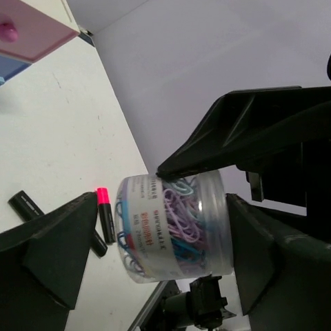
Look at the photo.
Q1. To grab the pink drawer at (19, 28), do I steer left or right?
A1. left

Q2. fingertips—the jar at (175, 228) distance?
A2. 2.7 centimetres

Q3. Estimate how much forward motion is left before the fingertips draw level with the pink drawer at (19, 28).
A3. 21.0 centimetres

